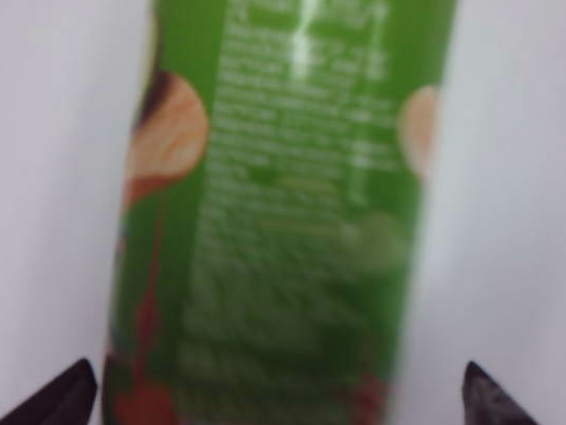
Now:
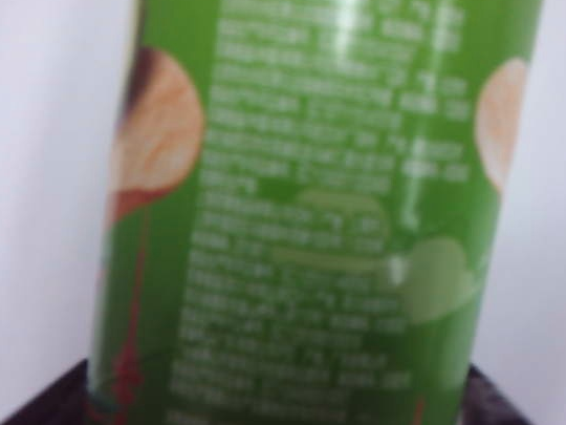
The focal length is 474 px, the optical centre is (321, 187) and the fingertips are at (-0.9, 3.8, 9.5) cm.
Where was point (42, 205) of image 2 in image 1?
[64, 196]
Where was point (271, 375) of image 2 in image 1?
[258, 315]
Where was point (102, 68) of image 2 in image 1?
[117, 82]
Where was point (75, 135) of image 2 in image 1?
[94, 138]
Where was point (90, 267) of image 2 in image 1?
[107, 242]
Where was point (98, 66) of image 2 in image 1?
[114, 80]
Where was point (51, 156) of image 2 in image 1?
[73, 155]
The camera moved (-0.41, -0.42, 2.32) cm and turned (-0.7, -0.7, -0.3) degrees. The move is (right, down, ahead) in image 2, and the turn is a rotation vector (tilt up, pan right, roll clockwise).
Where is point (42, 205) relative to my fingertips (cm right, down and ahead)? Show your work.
Match in image 1: (64, 196)
Lens distortion: small
Corrected for the turn = (64, 196) rotated by (0.7, 0.7, 0.3) degrees = (71, 189)
Shift in x = 71 − 42 = 29 px
Pixels from centre = 71 − 321 = -250 px
Depth = (focal length × move right − pixels from centre × move ahead) ÷ shift = (474 × (-0.41) − (-250) × 2.32) ÷ 29 = (-194.34 − (-580)) ÷ 29 = 385.66 ÷ 29 = 13.3 cm
Right of the camera = (x − centre x) × depth ÷ focal length = (42 − 321) × 13.3 ÷ 474 = -7.8 cm
Down from the camera = (y − centre y) × depth ÷ focal length = (205 − 187) × 13.3 ÷ 474 = 0.5 cm
From the fingertips = (right, down, depth) − fingertips = (-7.8, 0.5, 13.3) − (-0.9, 3.8, 9.5) = (-6.9, -3.3, 3.8) cm
Would closing now pinch that exact spot? no
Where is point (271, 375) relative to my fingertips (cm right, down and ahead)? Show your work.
Match in image 1: (258, 315)
Lens distortion: small
Corrected for the turn = (258, 315) rotated by (0.7, 0.7, 0.3) degrees = (263, 308)
Shift in y = 308 − 375 = -67 px
Pixels from centre = 308 − 187 = 121 px
Depth = (focal length × move down − pixels from centre × move ahead) ÷ shift = (474 × (-0.42) − 121 × 2.32) ÷ (-67) = (-199.08 − 280.72) ÷ (-67) = -479.8 ÷ (-67) = 7.2 cm
Right of the camera = (x − centre x) × depth ÷ focal length = (271 − 321) × 7.2 ÷ 474 = -0.8 cm
Down from the camera = (y − centre y) × depth ÷ focal length = (375 − 187) × 7.2 ÷ 474 = 2.9 cm
From the fingertips = (right, down, depth) − fingertips = (-0.8, 2.9, 7.2) − (-0.9, 3.8, 9.5) = (0.1, -0.9, -2.3) cm
Would closing now pinch that exact spot? no
